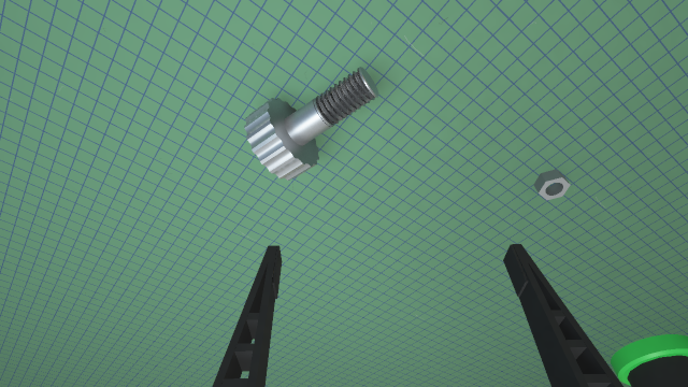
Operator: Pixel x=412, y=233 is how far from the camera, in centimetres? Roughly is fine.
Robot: 33 cm.
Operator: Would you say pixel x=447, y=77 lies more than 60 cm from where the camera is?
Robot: No.
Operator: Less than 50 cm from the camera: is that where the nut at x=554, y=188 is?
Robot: Yes.
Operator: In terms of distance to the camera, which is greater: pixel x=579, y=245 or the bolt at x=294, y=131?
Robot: Pixel x=579, y=245.
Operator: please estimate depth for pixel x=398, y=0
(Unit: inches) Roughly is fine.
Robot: 8 in.
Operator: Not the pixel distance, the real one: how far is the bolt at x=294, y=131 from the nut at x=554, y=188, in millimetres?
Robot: 201 mm.
